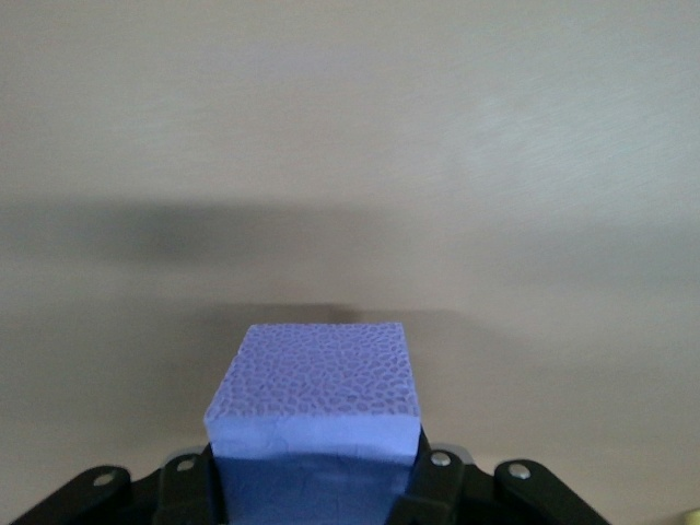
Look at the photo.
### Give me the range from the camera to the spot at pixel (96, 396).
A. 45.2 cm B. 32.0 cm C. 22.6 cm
C

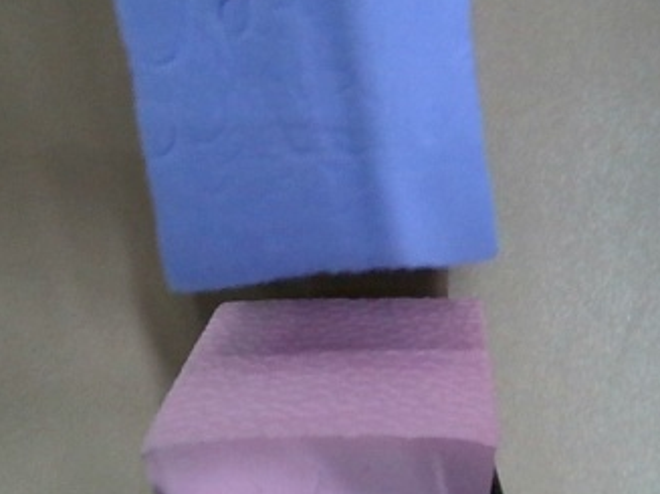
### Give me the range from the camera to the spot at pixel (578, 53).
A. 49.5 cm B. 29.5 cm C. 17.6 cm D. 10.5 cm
C

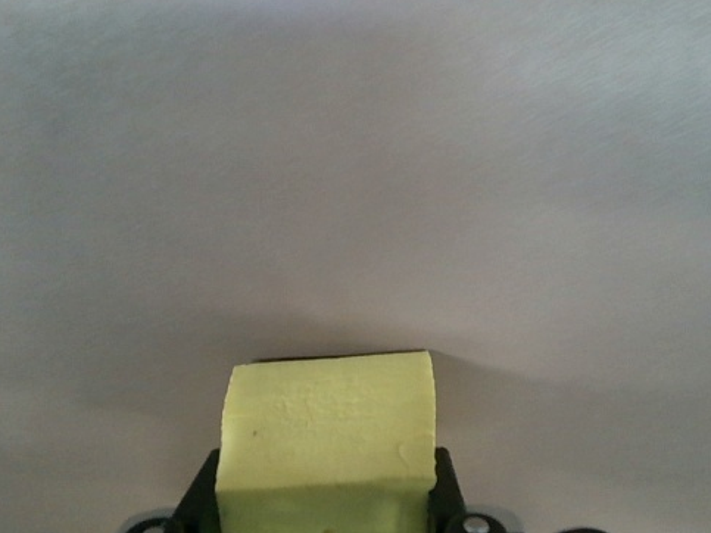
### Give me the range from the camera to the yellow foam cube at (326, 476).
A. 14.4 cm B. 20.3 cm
A

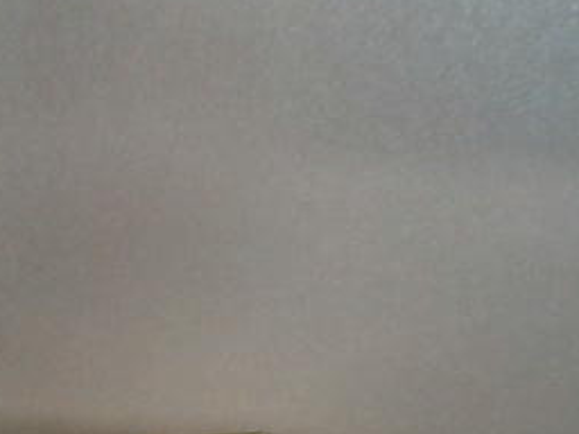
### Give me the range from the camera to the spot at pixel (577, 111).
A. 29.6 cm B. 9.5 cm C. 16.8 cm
C

